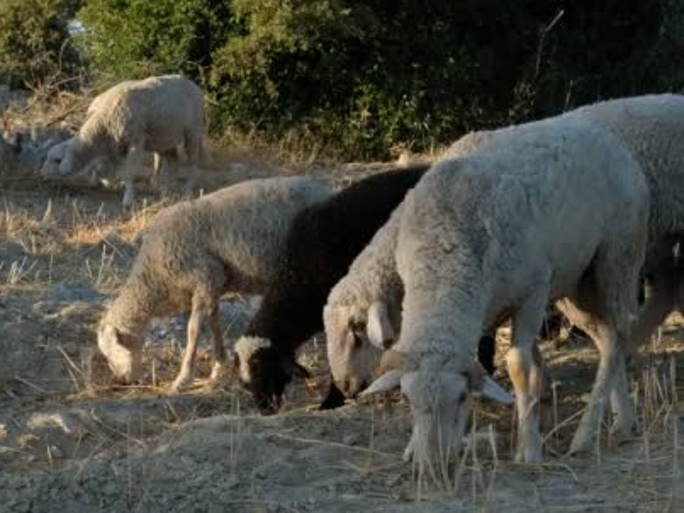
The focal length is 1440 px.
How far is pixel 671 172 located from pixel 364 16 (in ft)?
43.8

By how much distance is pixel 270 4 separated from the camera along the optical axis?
19613 millimetres

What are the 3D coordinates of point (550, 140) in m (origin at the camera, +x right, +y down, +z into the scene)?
(0.97, -0.54, 6.73)

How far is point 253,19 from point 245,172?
254 centimetres

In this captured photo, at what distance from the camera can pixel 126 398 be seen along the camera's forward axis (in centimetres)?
842

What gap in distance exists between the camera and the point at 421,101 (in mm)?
21278

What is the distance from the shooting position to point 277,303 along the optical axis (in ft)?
27.4

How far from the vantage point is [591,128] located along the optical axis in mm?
6919

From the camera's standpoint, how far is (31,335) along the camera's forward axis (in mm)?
9244

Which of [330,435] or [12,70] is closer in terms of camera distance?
[330,435]

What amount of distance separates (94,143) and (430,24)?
6.51 m

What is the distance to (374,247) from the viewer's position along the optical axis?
7.08 meters

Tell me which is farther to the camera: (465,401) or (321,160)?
(321,160)

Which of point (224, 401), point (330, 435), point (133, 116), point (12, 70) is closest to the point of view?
point (330, 435)

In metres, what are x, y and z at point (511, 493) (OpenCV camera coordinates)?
(0.67, 0.94, 5.77)

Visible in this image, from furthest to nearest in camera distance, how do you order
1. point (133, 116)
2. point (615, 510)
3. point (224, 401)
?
point (133, 116), point (224, 401), point (615, 510)

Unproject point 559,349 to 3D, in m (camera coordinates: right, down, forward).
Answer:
(1.39, 0.59, 9.33)

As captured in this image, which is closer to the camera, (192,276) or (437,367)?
(437,367)

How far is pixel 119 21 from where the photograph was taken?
21.9m

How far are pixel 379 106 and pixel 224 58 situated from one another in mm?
2410

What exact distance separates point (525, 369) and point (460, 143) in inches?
62.7

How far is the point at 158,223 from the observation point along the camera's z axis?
9385 mm

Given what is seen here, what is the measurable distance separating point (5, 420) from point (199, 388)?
1.40m
